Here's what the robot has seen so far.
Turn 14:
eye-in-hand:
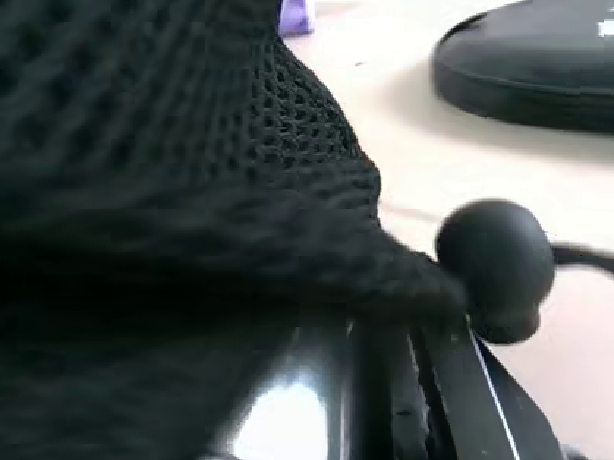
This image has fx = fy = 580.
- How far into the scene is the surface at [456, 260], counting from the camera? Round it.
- It's about 8 cm away.
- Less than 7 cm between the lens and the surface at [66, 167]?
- yes
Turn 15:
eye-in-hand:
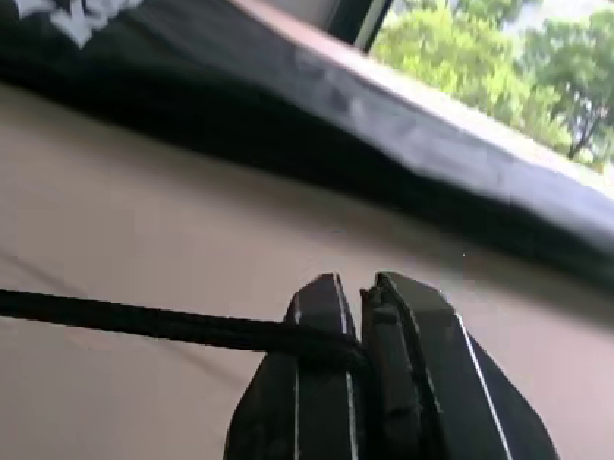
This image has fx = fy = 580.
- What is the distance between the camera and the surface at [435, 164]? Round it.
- It's roughly 38 cm from the lens.
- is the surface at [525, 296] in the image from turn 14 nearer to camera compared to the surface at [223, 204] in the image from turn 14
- no
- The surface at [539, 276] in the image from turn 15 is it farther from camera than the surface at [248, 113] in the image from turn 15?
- yes
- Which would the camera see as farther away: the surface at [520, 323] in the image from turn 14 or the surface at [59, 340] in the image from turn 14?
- The surface at [520, 323] in the image from turn 14 is further.
